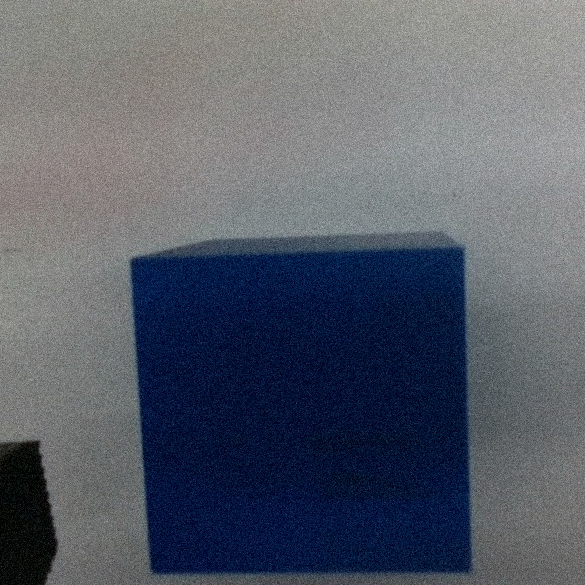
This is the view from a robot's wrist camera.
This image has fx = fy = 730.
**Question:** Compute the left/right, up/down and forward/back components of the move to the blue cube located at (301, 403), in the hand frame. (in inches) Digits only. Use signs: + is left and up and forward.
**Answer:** (+0.4, +0.7, -0.1)

